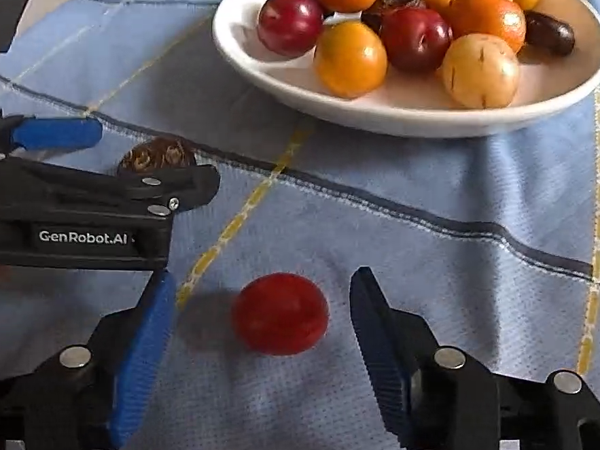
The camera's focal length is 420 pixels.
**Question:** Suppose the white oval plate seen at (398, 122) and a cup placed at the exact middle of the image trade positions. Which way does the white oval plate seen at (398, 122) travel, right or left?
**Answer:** left

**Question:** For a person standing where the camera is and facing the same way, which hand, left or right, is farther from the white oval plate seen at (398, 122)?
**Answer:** left

